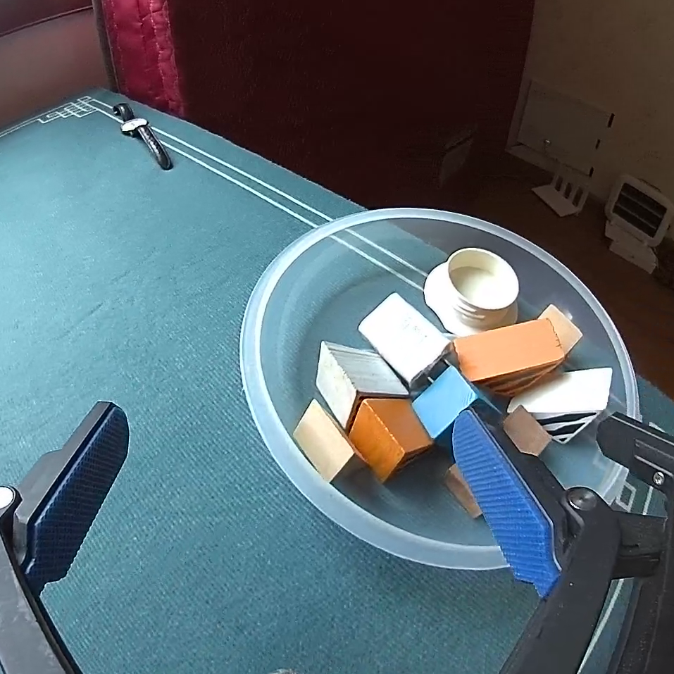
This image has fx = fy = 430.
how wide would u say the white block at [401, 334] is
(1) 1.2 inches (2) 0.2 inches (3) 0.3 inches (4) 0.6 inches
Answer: (1) 1.2 inches
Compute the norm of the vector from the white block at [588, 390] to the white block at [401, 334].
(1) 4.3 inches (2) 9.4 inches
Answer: (1) 4.3 inches
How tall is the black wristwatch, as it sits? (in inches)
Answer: 0.7 inches
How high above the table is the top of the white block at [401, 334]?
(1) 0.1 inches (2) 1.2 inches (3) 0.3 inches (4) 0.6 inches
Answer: (2) 1.2 inches
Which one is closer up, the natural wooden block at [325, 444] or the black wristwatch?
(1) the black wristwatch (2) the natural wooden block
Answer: (2) the natural wooden block
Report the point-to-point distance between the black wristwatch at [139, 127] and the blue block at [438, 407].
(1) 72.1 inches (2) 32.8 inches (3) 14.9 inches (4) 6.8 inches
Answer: (3) 14.9 inches
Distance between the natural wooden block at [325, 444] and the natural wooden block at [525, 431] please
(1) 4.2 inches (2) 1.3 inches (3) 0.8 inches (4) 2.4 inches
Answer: (1) 4.2 inches
